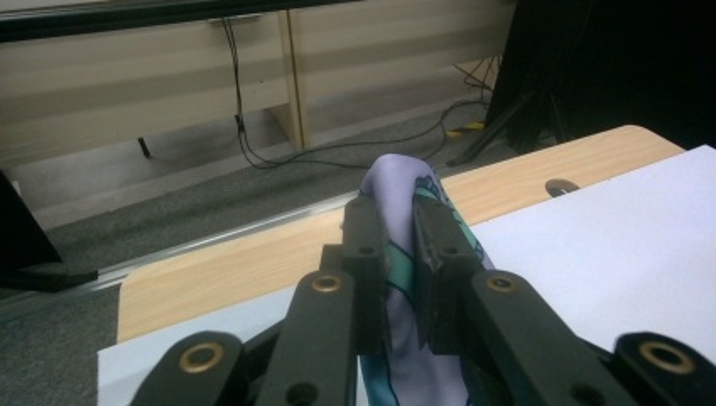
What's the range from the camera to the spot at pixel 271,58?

4.1 feet, roughly.

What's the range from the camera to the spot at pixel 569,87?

4.4 feet, roughly.

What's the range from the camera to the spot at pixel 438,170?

4.9 feet, roughly.

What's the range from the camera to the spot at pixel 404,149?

5.3 feet, roughly.

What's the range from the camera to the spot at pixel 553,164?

1.7 feet, roughly.

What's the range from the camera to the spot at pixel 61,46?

3.2 feet, roughly.

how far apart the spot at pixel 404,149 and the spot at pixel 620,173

I get 3.7 feet.

